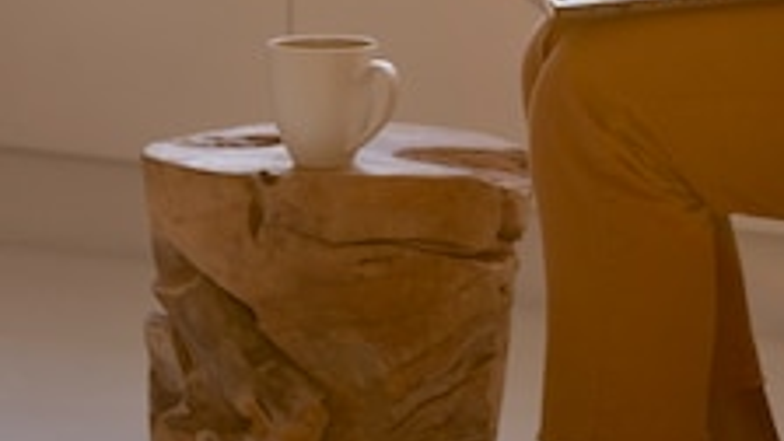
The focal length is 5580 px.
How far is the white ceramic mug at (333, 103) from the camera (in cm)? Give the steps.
Opposite edges: (332, 36), (332, 170)
True size ≈ 11.5 cm
Apparent size = 170 − 36 = 134 px
Distance = focal length × true size ÷ apparent size = 5580 × 11.5 ÷ 134 = 478.9 cm
